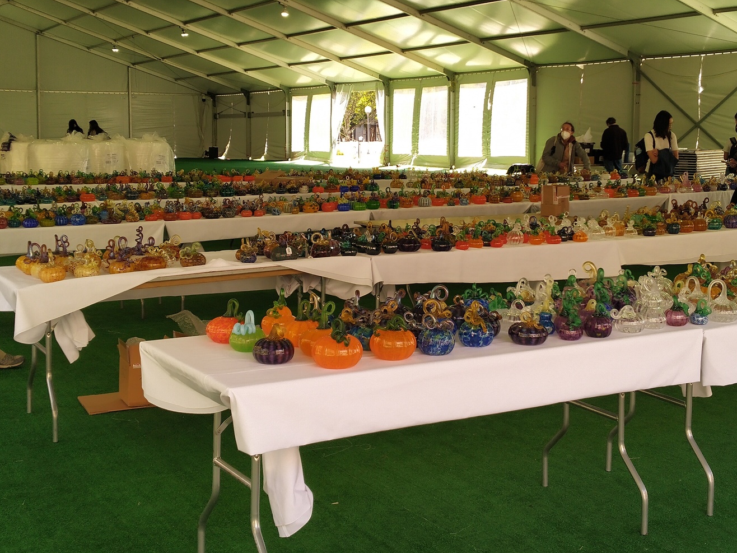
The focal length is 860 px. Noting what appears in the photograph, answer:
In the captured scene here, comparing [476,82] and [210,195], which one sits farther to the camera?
[476,82]

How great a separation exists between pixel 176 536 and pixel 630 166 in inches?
470

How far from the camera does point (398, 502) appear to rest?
3532 mm

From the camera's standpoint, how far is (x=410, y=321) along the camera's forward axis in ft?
9.84

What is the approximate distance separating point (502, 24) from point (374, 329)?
16875mm

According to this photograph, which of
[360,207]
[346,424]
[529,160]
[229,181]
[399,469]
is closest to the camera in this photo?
[346,424]

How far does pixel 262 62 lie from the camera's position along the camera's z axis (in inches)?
1107

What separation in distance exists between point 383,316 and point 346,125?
26190 millimetres

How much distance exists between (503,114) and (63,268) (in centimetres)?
1918

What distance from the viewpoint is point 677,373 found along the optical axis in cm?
314

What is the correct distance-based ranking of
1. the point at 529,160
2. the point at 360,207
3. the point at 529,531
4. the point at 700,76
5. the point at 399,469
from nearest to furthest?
1. the point at 529,531
2. the point at 399,469
3. the point at 360,207
4. the point at 700,76
5. the point at 529,160

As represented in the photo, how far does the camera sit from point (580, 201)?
9103 mm

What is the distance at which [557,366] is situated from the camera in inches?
115

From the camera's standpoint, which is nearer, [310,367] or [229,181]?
[310,367]

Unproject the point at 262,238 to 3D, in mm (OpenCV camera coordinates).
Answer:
(-666, -247, 5462)

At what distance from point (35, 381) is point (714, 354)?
3.88 m

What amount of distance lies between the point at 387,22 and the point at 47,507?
59.6ft

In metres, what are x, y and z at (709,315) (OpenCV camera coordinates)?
(1.32, 0.15, 3.30)

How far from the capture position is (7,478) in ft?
12.5

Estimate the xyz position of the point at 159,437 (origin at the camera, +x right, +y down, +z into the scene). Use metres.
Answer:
(-1.01, 0.77, 4.31)

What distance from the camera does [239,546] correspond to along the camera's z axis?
319cm

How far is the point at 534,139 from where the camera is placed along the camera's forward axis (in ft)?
70.7

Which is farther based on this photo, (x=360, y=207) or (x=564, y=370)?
(x=360, y=207)
